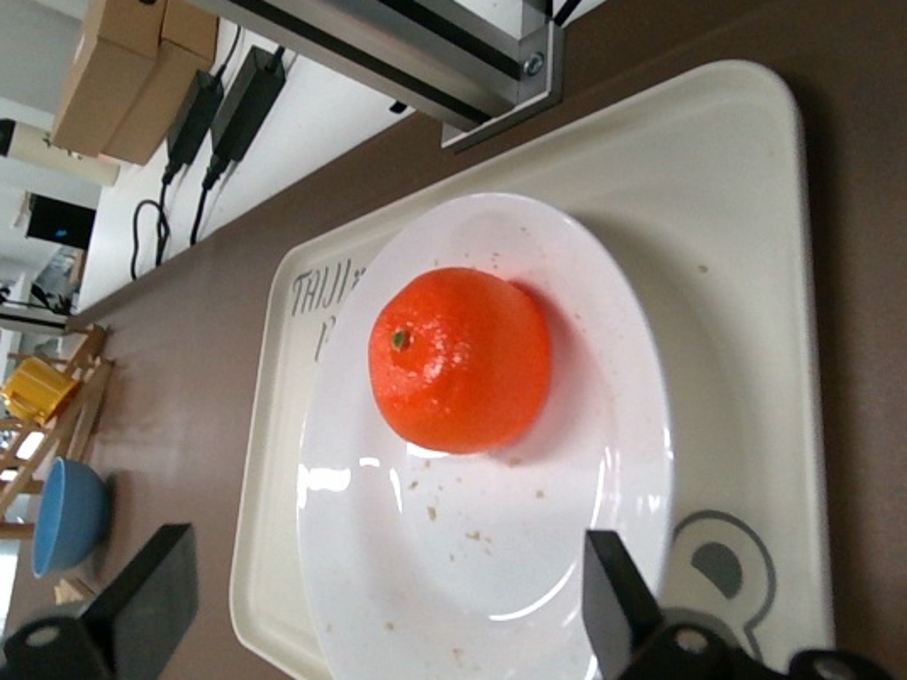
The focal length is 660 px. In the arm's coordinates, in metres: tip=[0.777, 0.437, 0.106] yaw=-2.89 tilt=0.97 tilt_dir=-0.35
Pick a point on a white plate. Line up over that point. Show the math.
White plate: pixel (451, 590)
Going straight down, the gripper lands at: (639, 542)
Gap right in the picture: about -0.100 m
Gap up in the picture: about -0.017 m
Picture right, in the arm's axes = (cos(yaw), sin(yaw)) = (cos(-2.89), sin(-2.89)) = (-0.969, -0.249)
Picture up, in the arm's axes = (-sin(yaw), cos(yaw)) = (0.249, -0.969)
Move = gap right * picture right + gap up * picture up = -0.100 * (-0.969, -0.249) + (-0.017) * (0.249, -0.969) = (0.093, 0.041) m
New position = tip + move = (0.777, 0.437) + (0.093, 0.041) = (0.870, 0.478) m
Length of the move = sqrt(0.093^2 + 0.041^2) = 0.102 m
Lined up before the move (within 0.02 m)? 0.102 >= 0.02, so no
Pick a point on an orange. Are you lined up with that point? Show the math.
Orange: pixel (460, 362)
Going straight down, the gripper lands at: (639, 542)
Gap right in the picture: about -0.030 m
Gap up in the picture: about 0.064 m
Picture right, in the arm's axes = (cos(yaw), sin(yaw)) = (cos(-2.89), sin(-2.89)) = (-0.969, -0.249)
Picture up, in the arm's axes = (-sin(yaw), cos(yaw)) = (0.249, -0.969)
Move = gap right * picture right + gap up * picture up = -0.030 * (-0.969, -0.249) + 0.064 * (0.249, -0.969) = (0.045, -0.055) m
New position = tip + move = (0.777, 0.437) + (0.045, -0.055) = (0.822, 0.382) m
Length of the move = sqrt(0.045^2 + (-0.055)^2) = 0.071 m
Lined up (within 0.02 m)? 0.071 >= 0.02, so no
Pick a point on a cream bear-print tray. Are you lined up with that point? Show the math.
Cream bear-print tray: pixel (740, 219)
Going straight down, the gripper lands at: (639, 542)
Gap right in the picture: about 0.056 m
Gap up in the picture: about 0.102 m
Picture right, in the arm's axes = (cos(yaw), sin(yaw)) = (cos(-2.89), sin(-2.89)) = (-0.969, -0.249)
Picture up, in the arm's axes = (-sin(yaw), cos(yaw)) = (0.249, -0.969)
Move = gap right * picture right + gap up * picture up = 0.056 * (-0.969, -0.249) + 0.102 * (0.249, -0.969) = (-0.029, -0.113) m
New position = tip + move = (0.777, 0.437) + (-0.029, -0.113) = (0.748, 0.324) m
Length of the move = sqrt((-0.029)^2 + (-0.113)^2) = 0.117 m
Lined up (within 0.02 m)? 0.117 >= 0.02, so no
